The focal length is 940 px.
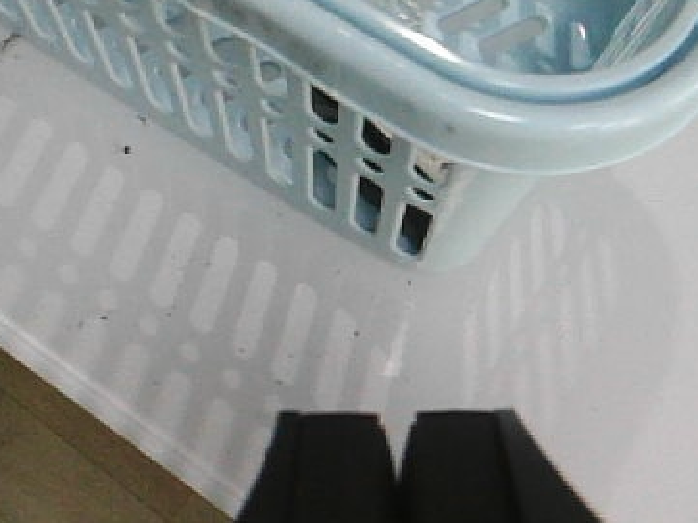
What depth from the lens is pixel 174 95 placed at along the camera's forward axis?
36.5 cm

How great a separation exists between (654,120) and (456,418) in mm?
130

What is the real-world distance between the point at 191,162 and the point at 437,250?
120 millimetres

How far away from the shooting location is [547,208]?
1.357ft

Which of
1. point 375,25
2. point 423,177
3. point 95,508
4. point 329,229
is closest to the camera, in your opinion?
point 375,25

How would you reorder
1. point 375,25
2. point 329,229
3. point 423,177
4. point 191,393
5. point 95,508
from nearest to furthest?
point 375,25, point 423,177, point 191,393, point 329,229, point 95,508

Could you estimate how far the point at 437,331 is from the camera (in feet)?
1.27

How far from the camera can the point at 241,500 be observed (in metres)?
0.36

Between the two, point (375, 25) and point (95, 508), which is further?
point (95, 508)

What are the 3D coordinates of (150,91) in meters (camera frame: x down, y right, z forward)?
(-0.069, -0.080, 0.384)

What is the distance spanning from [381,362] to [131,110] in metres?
0.15

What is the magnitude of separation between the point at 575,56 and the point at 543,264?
0.343 ft

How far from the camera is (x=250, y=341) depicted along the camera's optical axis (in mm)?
381

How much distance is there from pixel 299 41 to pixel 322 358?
183 millimetres

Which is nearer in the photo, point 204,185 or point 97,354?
point 97,354

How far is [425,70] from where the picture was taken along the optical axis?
0.21 m

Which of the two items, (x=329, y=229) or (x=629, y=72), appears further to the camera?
(x=329, y=229)

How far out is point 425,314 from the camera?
39.1 centimetres

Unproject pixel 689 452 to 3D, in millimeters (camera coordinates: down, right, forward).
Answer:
(76, 136, 378)

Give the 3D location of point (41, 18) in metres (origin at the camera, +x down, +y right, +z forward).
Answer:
(-0.099, -0.125, 0.387)

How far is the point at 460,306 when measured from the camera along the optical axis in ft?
1.29

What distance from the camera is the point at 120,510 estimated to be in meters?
1.12

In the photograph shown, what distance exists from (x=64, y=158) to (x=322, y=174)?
0.12 m
